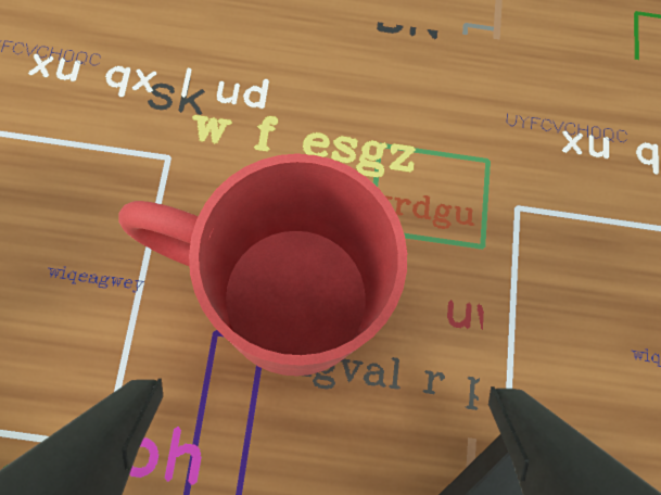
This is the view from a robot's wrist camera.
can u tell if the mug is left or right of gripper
left
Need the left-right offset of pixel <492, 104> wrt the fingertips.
right: 8 cm
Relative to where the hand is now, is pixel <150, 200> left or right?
left
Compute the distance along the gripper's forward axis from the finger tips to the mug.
approx. 14 cm
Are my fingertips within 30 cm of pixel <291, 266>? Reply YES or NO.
YES
